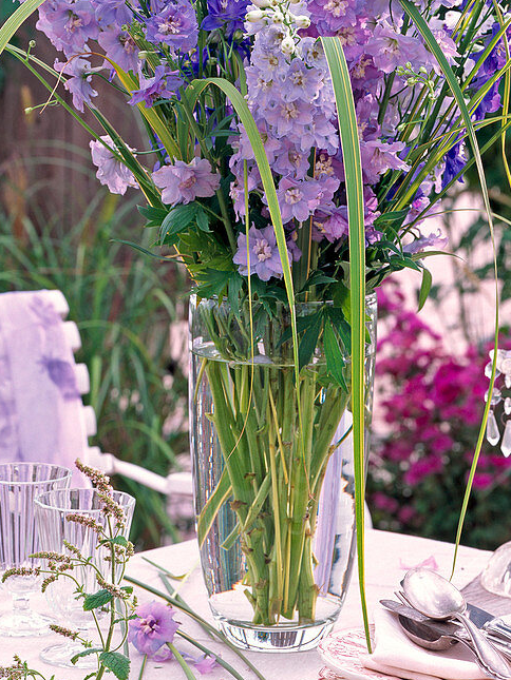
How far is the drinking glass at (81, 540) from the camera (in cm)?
205.8
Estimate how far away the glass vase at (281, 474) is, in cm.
204.1
